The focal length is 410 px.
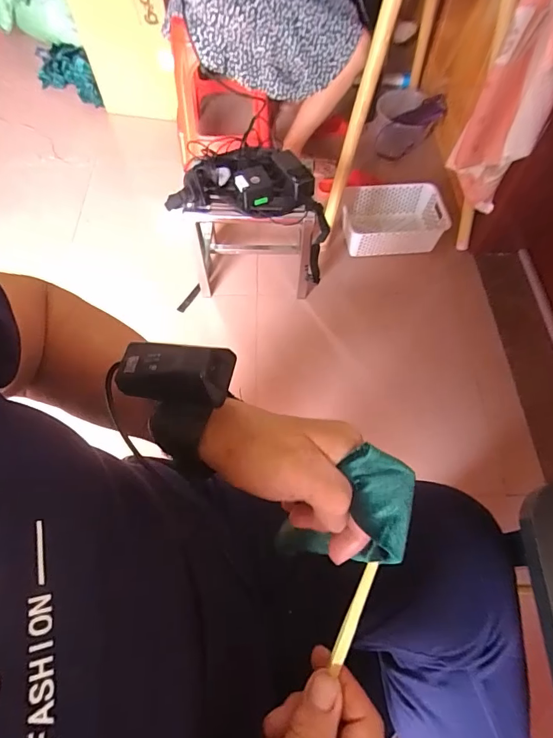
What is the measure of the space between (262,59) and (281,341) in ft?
2.692

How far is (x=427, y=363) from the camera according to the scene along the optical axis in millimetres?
1366

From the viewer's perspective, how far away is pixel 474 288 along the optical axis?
1.293 metres

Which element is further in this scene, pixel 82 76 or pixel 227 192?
pixel 82 76

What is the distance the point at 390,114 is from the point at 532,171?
0.733 meters

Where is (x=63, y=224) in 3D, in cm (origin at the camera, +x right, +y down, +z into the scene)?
(-88.5, -59.9, 171.9)

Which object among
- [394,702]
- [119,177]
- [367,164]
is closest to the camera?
[394,702]

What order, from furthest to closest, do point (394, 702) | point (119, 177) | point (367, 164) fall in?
point (119, 177) → point (367, 164) → point (394, 702)

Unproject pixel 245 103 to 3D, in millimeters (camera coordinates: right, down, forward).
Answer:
(-132, -1122, 1747)

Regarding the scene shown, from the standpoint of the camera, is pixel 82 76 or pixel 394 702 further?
pixel 82 76

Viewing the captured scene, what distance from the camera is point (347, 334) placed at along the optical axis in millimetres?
1431

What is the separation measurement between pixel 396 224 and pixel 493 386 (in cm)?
61.3

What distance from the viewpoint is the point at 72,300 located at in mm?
332

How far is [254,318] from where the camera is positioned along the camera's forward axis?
132.3 cm

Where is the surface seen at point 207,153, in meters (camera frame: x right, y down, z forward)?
(-0.173, -0.544, 1.043)

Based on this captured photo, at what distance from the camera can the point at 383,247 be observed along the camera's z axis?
1290 millimetres

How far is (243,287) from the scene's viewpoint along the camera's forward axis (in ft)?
4.267

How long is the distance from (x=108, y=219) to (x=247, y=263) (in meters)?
0.864

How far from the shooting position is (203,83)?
155.2 cm

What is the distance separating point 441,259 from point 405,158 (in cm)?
50.6

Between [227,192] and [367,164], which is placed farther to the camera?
[367,164]

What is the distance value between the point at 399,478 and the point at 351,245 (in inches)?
44.98

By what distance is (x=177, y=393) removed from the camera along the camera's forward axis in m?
0.233
